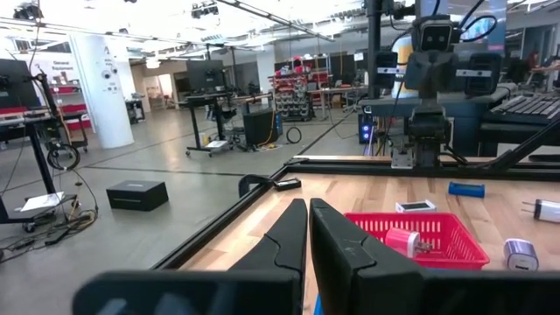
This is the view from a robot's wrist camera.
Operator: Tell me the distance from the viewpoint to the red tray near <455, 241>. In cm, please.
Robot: 37cm
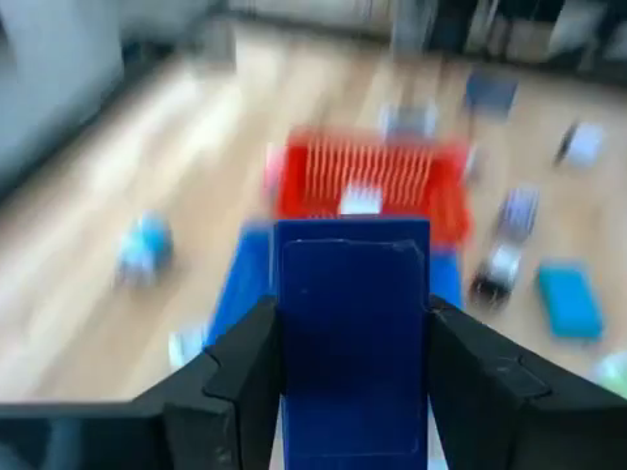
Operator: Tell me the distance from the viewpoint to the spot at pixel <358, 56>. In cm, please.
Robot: 63cm
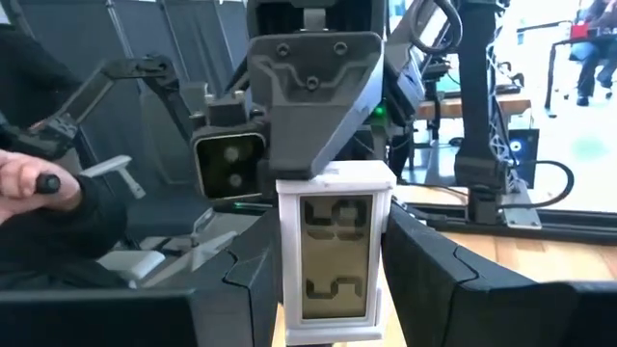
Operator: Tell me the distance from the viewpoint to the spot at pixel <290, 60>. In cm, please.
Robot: 13cm
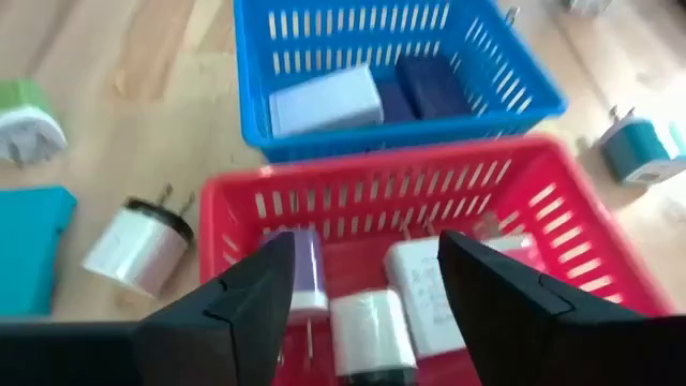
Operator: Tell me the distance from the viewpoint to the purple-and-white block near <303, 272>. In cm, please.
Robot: 14cm
